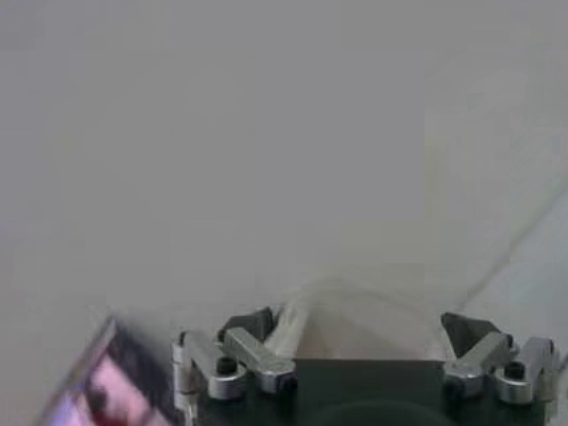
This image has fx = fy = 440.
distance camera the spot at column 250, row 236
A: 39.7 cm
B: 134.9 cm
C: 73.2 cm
C
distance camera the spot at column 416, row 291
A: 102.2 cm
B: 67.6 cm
B
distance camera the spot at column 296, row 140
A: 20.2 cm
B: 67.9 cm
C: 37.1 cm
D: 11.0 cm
B
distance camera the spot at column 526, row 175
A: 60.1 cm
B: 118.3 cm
A
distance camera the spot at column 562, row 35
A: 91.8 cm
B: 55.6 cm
B
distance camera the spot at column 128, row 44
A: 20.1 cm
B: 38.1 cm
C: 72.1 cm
C
